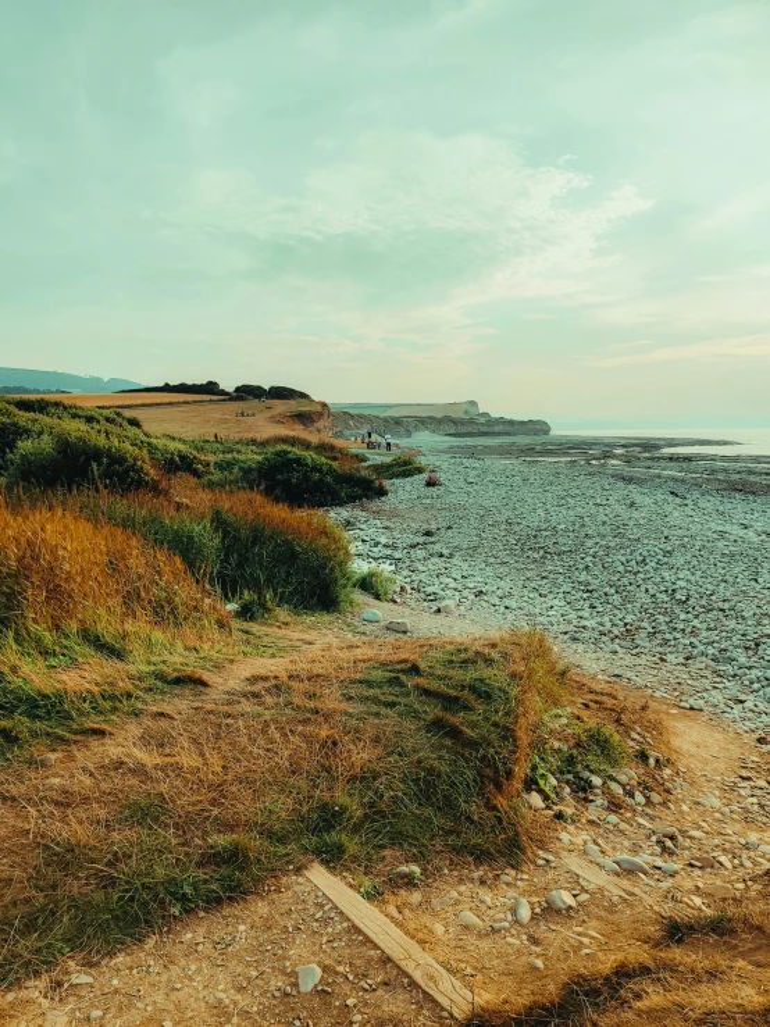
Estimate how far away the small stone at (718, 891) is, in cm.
384.0
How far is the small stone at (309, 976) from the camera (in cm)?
292.2
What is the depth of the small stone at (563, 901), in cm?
362.9
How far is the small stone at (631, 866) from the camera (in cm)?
408.6
